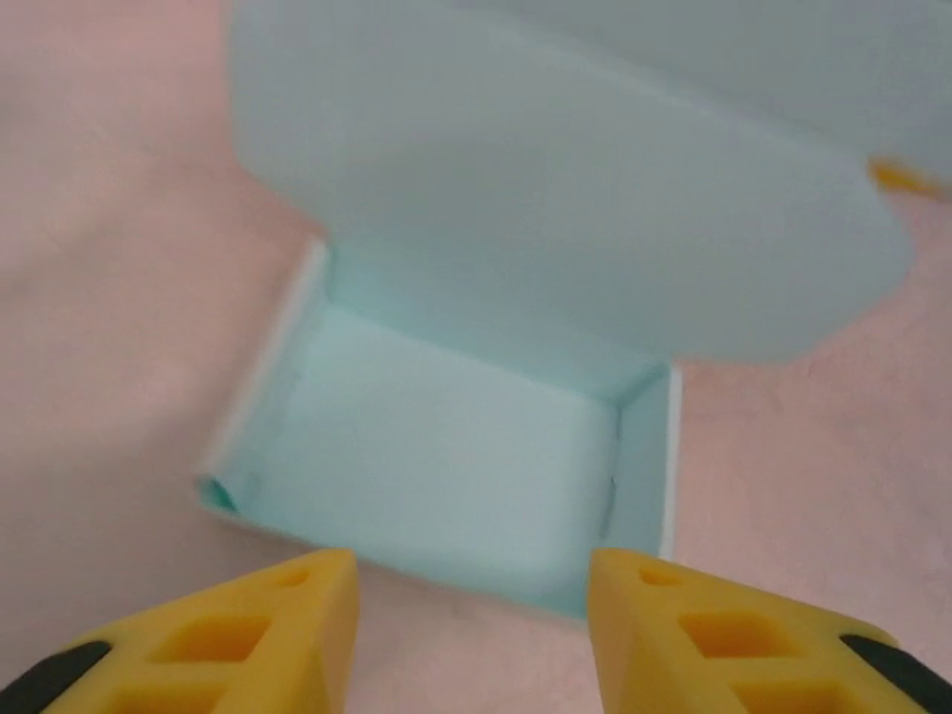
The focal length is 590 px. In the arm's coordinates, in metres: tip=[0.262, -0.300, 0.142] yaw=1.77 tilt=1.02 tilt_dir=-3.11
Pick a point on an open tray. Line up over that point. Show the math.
Open tray: pixel (446, 461)
Spot straight below the gripper: (375, 648)
Error right in the image ≈ 0.023 m
Error up in the image ≈ 0.069 m
Image right, in the arm's axes = (cos(yaw), sin(yaw)) = (cos(1.77), sin(1.77)) = (-0.198, 0.980)
Image up, in the arm's axes = (-sin(yaw), cos(yaw)) = (-0.980, -0.198)
Move = error right · image right + error up · image up = 0.023 · (-0.198, 0.980) + 0.069 · (-0.980, -0.198) = (-0.072, 0.009) m
Target = tip + move = (0.262, -0.300) + (-0.072, 0.009) = (0.190, -0.291) m
Length of the move = √((-0.072)² + 0.009²) = 0.073 m
Lined up before moving (within 0.02 m)? 0.073 ≥ 0.02, so no
